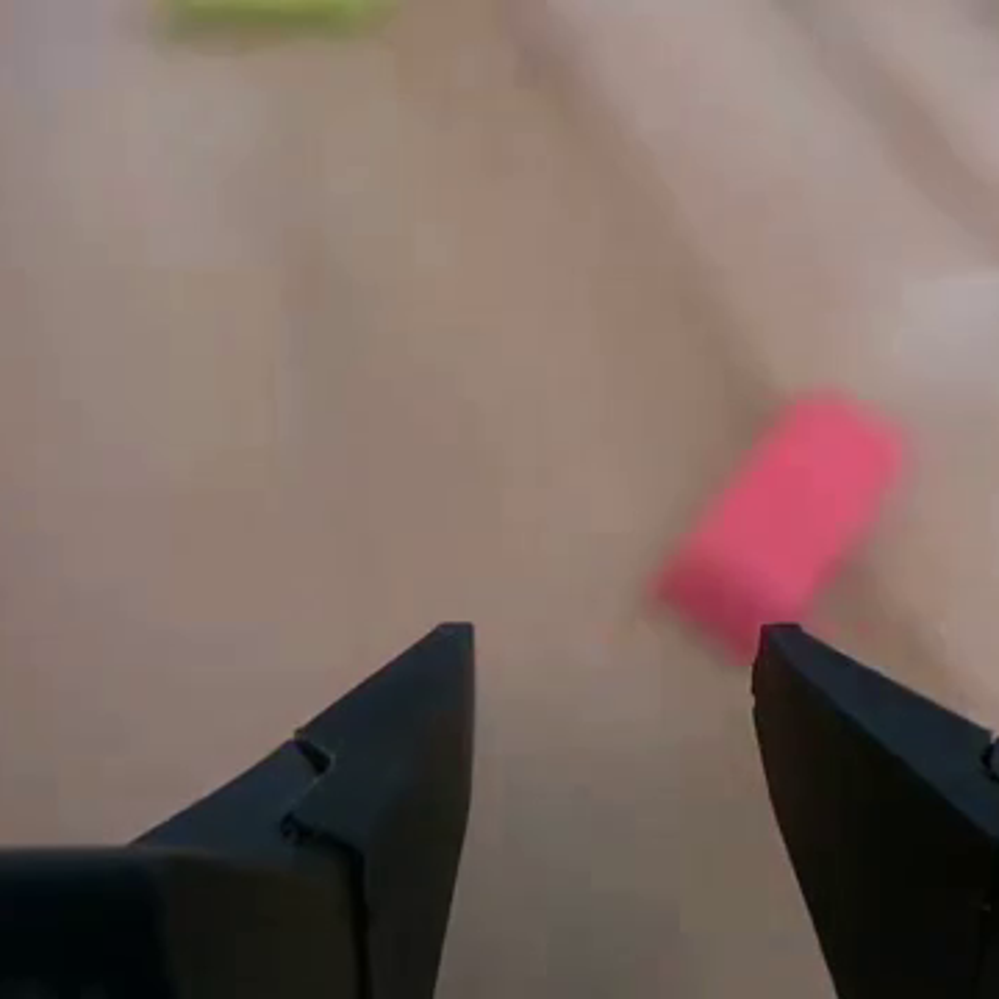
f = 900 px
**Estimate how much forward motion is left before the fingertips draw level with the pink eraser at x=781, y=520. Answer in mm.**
Approx. 33 millimetres

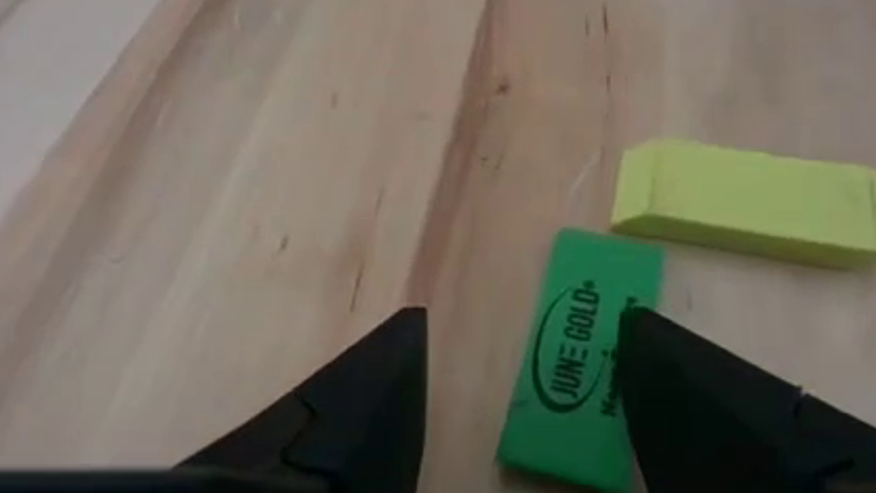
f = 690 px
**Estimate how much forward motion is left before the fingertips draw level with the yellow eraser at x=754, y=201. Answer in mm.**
Approx. 28 millimetres

